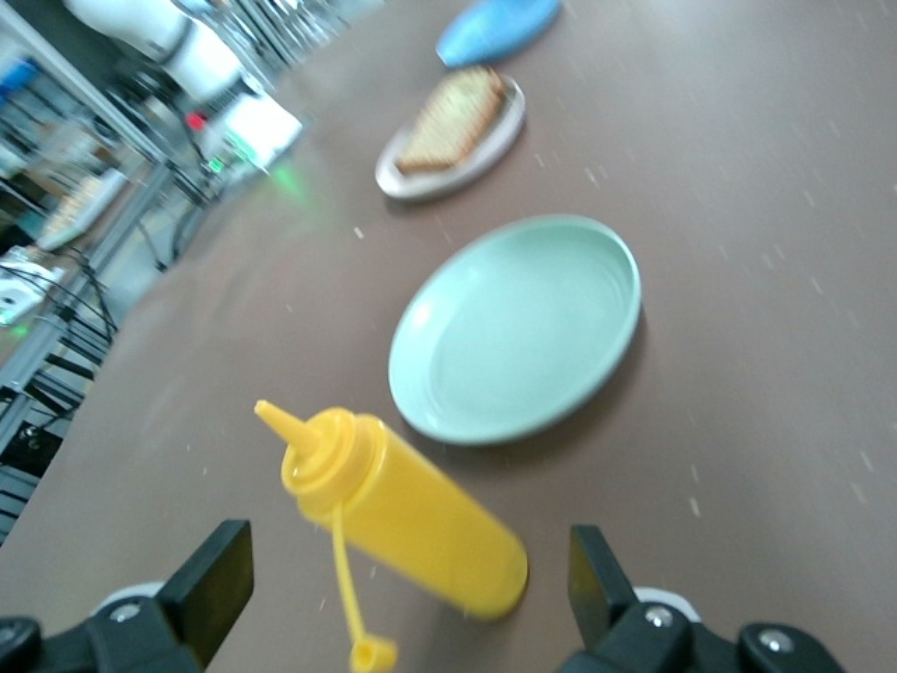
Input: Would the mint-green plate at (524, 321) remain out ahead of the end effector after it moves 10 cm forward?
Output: Yes.
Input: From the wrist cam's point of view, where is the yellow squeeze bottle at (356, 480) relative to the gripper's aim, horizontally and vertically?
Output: Left: 2.5 cm, up: 0.2 cm.
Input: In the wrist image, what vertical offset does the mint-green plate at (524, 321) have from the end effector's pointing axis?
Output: Up: 4.4 cm.
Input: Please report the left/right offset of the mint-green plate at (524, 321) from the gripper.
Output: Right: 6.8 cm.
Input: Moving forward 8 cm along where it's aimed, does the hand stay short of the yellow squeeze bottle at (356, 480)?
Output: No.
